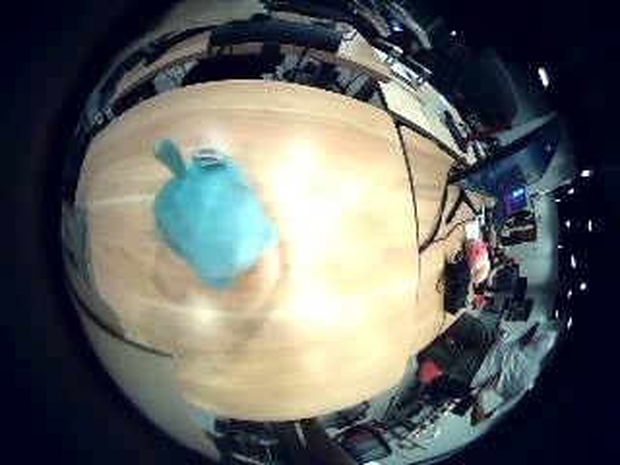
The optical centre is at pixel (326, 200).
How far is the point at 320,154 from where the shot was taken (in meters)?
0.233

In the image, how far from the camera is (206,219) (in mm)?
94

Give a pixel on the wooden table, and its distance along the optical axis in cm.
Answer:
[330,291], 19.9 cm

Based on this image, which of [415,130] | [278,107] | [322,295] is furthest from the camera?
[415,130]

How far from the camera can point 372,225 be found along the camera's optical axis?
0.793 ft

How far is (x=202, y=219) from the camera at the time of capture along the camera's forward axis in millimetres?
91

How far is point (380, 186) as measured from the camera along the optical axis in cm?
26.3

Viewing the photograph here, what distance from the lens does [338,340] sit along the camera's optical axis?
18.7 centimetres

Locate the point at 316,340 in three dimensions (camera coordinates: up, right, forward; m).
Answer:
(-0.193, -0.010, 0.178)

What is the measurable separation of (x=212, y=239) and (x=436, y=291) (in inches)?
21.77

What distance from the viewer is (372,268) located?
0.749 feet

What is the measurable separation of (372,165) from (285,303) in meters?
0.278

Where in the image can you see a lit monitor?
(510,192)

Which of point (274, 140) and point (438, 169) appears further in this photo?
point (438, 169)

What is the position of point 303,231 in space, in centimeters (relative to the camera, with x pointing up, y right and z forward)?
(-2.4, -2.9, 20.2)

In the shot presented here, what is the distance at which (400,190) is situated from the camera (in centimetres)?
28.0

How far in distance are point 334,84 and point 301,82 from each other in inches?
14.17

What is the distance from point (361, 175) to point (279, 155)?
144mm

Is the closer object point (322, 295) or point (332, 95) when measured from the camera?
point (322, 295)
